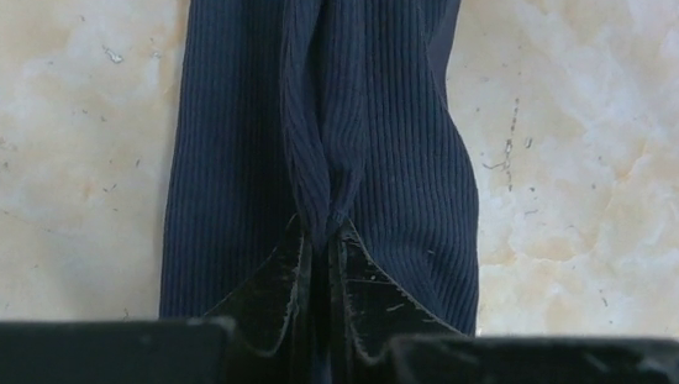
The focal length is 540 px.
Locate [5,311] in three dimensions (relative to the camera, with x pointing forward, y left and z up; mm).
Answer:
(145, 92, -33)

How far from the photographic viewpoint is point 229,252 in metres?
0.151

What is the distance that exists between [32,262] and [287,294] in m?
0.096

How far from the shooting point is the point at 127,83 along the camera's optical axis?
0.154 metres

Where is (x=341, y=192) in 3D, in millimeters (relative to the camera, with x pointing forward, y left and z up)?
(145, 0, 0)

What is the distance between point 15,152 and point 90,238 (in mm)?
32

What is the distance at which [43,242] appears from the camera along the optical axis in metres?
0.147

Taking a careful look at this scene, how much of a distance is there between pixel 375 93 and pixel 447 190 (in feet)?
0.118

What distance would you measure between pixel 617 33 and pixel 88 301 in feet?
0.667

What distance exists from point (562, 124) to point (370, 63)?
3.12 inches

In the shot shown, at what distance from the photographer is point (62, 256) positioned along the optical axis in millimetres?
149

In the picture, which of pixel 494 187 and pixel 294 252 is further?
pixel 494 187

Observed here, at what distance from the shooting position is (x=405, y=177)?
0.512ft

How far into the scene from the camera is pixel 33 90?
148mm

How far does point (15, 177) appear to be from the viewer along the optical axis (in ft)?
0.479

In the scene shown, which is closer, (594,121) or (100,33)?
(100,33)

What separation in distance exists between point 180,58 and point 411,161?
76 mm

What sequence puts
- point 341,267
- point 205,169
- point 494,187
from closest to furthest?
point 341,267
point 205,169
point 494,187

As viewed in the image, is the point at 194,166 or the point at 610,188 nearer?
the point at 194,166

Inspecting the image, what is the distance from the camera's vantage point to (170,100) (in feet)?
0.516

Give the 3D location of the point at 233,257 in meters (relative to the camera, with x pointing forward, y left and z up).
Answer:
(0.151, 0.030, -0.018)

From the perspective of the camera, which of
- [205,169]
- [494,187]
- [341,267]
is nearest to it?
[341,267]

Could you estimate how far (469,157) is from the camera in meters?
0.182
